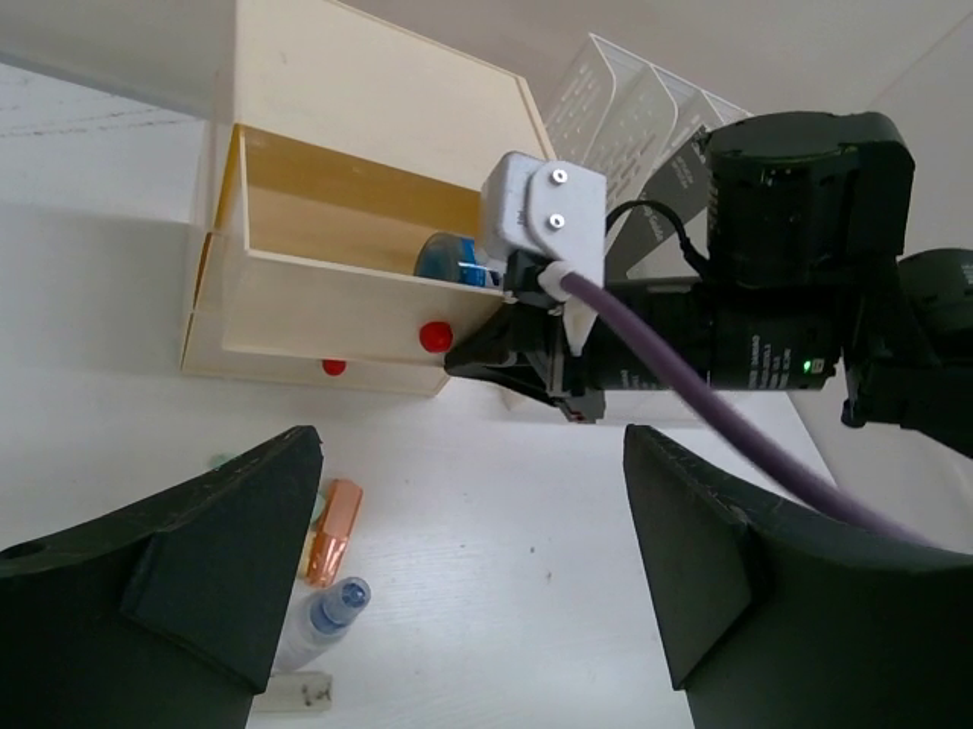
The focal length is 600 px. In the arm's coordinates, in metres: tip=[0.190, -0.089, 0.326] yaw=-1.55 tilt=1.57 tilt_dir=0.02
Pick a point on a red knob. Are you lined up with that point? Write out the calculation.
Red knob: at (437, 333)
Spot straight below the gripper: (238, 686)
Error right in the image ≈ 0.035 m
Error up in the image ≈ 0.147 m
Image right, in the arm's axes = (cos(yaw), sin(yaw)) = (cos(-1.55), sin(-1.55)) = (0.021, -1.000)
Image up, in the arm's axes = (-sin(yaw), cos(yaw)) = (1.000, 0.021)
Move = error right × image right + error up × image up = 0.035 × (0.021, -1.000) + 0.147 × (1.000, 0.021) = (0.148, -0.032) m
Goal = tip + move = (0.190, -0.089) + (0.148, -0.032) = (0.338, -0.121) m
Length of the move = √(0.148² + (-0.032)²) = 0.151 m
Lined up (within 0.02 m)? 0.151 ≥ 0.02, so no
